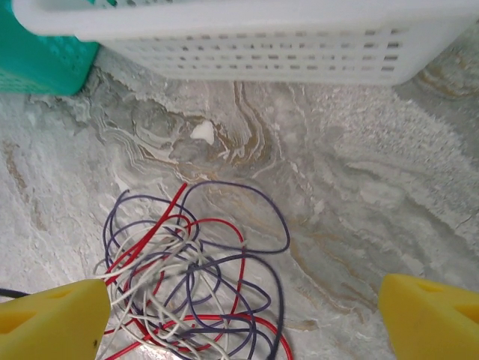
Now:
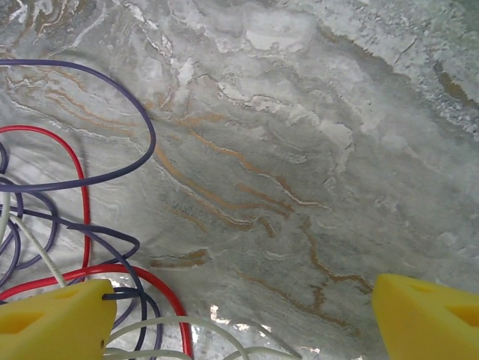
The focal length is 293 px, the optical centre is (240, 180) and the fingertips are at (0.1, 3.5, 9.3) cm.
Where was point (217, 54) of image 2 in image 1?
[340, 200]
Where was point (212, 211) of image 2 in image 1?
[323, 296]
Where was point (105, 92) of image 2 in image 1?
[266, 208]
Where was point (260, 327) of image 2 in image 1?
out of view
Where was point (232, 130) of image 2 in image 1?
[344, 247]
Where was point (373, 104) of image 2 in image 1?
[439, 251]
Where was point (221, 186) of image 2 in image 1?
[332, 281]
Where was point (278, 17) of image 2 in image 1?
[381, 186]
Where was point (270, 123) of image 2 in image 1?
[369, 248]
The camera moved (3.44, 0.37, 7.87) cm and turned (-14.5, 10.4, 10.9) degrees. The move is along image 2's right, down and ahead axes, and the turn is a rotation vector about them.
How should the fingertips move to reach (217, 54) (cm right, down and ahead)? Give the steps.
In image 1: (340, 200)
Lens distortion: small
Without the rotation = (340, 200) rotated by (14.5, -10.4, -10.9) degrees = (280, 112)
Shift in x = 280 - 217 = 63 px
Pixels from centre = 280 - 240 = 40 px
Depth = (focal length * move right - pixels from centre * move ahead) / shift = (293 * 3.44 - 40 * 7.87) / 63 = (1007.92 - 314.8) / 63 = 693.12 / 63 = 11.0 cm
Right of the camera = (x - centre x) * depth / focal length = (217 - 240) * 11.0 / 293 = -0.9 cm
Down from the camera = (y - centre y) * depth / focal length = (54 - 180) * 11.0 / 293 = -4.7 cm
Offset = (right, down, depth) - fingertips = (-0.9, -4.7, 11.0) - (0.1, 3.5, 9.3) = (-1.0, -8.2, 1.7) cm
If I closed now, would that point be between the fingertips? no
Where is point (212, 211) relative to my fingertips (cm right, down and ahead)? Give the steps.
In image 1: (323, 296)
Lens distortion: small
Without the rotation = (323, 296) rotated by (14.5, -10.4, -10.9) degrees = (276, 203)
Shift in x = 276 - 212 = 64 px
Pixels from centre = 276 - 240 = 36 px
Depth = (focal length * move right - pixels from centre * move ahead) / shift = (293 * 3.44 - 36 * 7.87) / 64 = (1007.92 - 283.32) / 64 = 724.6 / 64 = 11.3 cm
Right of the camera = (x - centre x) * depth / focal length = (212 - 240) * 11.3 / 293 = -1.1 cm
Down from the camera = (y - centre y) * depth / focal length = (211 - 180) * 11.3 / 293 = 1.2 cm
Offset = (right, down, depth) - fingertips = (-1.1, 1.2, 11.3) - (0.1, 3.5, 9.3) = (-1.2, -2.3, 2.0) cm
If I closed now, would that point be between the fingertips? no
